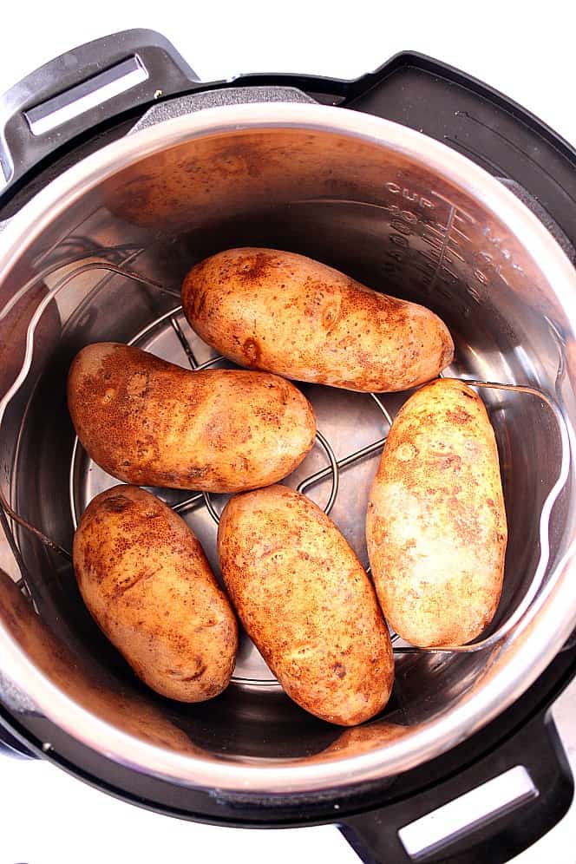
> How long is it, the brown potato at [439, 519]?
0.110 m
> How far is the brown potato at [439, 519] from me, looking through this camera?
0.468 m
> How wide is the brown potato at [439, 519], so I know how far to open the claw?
0.056 m
